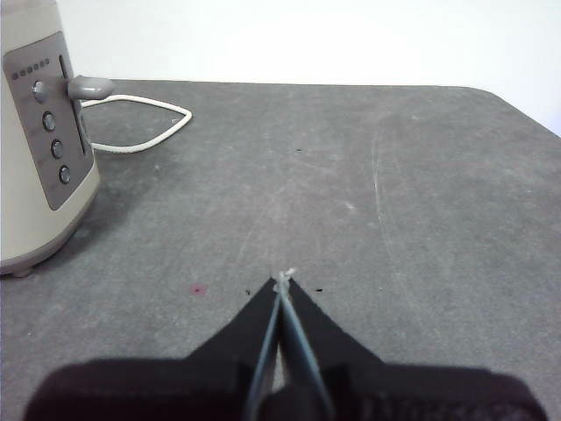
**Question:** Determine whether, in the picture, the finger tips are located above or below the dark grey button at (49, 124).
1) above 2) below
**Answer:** 2

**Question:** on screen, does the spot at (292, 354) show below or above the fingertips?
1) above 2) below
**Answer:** 2

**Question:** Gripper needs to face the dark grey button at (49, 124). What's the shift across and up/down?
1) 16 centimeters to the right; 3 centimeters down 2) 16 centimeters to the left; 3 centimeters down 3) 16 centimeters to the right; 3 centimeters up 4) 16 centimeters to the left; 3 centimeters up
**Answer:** 4

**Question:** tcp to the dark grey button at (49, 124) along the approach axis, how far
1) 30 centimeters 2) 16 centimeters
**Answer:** 2

